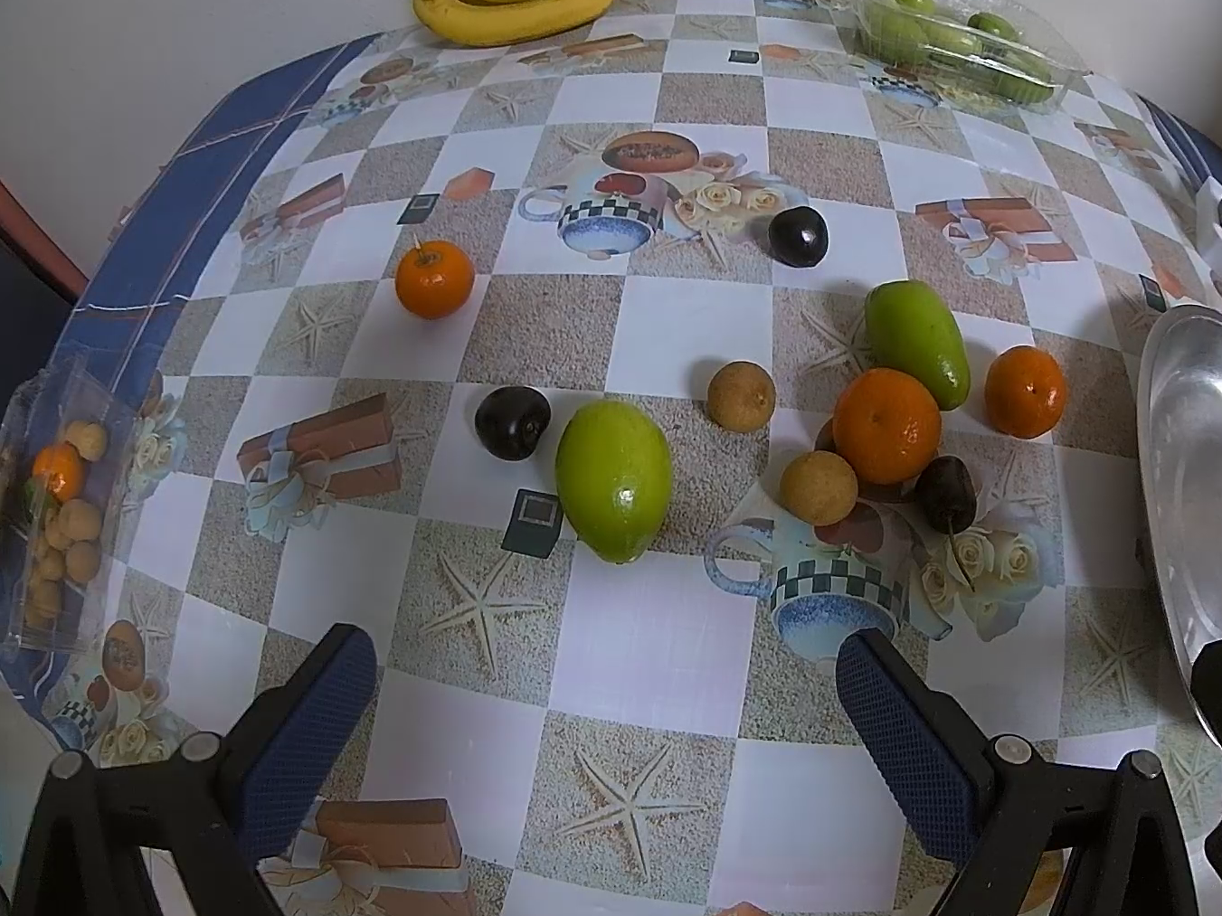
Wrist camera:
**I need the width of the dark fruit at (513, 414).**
Approximately 1.0 inches.

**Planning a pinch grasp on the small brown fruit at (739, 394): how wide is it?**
Approximately 1.0 inches.

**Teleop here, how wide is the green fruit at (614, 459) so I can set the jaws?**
Approximately 1.4 inches.

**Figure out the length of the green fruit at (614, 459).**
Approximately 2.1 inches.

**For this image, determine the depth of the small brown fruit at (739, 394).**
Approximately 7.5 inches.

